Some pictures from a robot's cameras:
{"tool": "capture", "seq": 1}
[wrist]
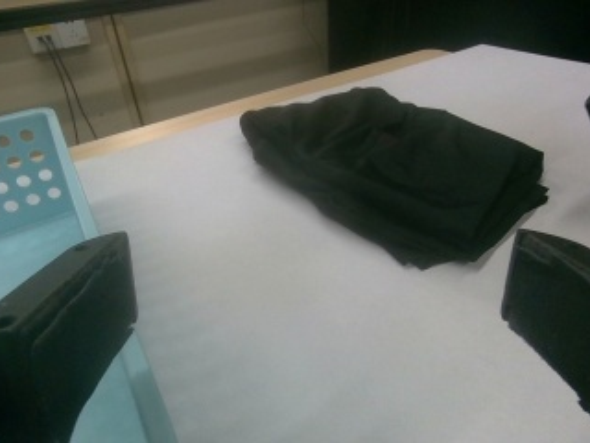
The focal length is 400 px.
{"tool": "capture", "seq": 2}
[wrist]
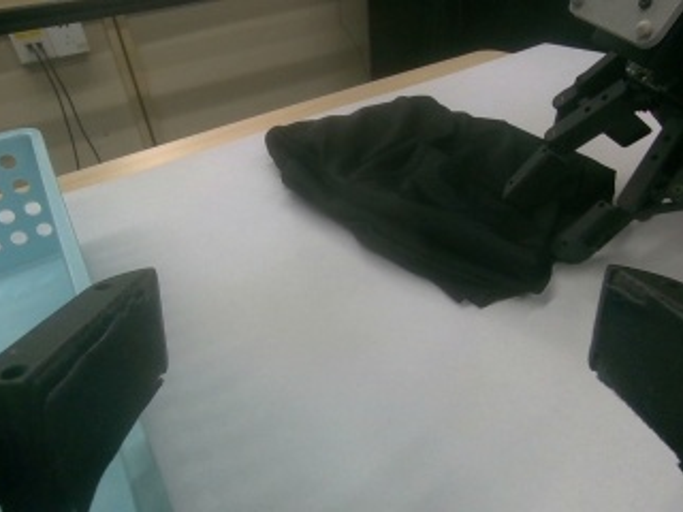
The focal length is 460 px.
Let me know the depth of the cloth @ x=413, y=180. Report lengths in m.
0.299
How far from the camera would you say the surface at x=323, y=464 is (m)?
0.181
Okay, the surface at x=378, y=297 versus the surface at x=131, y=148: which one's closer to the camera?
surface at x=378, y=297
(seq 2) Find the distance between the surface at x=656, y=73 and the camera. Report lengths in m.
0.225
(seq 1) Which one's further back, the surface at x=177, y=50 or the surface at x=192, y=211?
surface at x=177, y=50
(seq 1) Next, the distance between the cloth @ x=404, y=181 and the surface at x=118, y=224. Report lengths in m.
0.214
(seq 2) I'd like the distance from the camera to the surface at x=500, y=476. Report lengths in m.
0.173
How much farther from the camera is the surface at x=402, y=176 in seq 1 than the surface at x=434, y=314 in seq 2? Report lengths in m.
0.046
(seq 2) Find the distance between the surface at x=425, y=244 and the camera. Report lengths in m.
0.269
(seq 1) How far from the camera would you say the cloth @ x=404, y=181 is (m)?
0.282
